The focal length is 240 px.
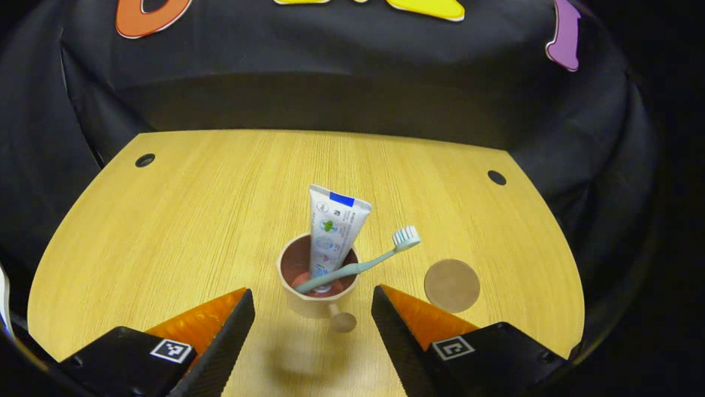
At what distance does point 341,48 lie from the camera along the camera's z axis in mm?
351

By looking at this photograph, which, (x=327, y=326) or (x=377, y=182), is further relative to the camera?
(x=377, y=182)

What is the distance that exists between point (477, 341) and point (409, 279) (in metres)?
0.224

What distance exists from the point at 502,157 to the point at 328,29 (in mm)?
554

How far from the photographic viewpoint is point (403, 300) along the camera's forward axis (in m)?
0.129

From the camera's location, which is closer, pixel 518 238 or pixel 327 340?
pixel 327 340

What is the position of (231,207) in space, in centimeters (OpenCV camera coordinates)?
(-18.7, 1.7, 33.6)

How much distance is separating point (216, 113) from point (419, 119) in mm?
448

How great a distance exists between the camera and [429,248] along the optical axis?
0.328m

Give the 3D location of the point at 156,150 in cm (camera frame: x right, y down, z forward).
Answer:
(-46.2, -13.2, 41.9)

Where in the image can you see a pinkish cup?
(318, 294)

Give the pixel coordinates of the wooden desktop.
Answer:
(176,234)

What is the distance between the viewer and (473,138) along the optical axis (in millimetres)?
532

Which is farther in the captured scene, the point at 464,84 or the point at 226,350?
the point at 464,84

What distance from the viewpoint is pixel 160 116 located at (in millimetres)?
414

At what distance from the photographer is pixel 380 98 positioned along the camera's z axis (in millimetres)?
439

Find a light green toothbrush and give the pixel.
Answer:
(353,269)

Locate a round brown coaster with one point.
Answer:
(452, 285)

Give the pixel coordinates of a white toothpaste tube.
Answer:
(335,226)

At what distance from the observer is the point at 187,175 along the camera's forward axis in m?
0.374

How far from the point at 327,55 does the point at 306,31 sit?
2.68 inches

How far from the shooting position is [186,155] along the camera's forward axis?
1.374 feet
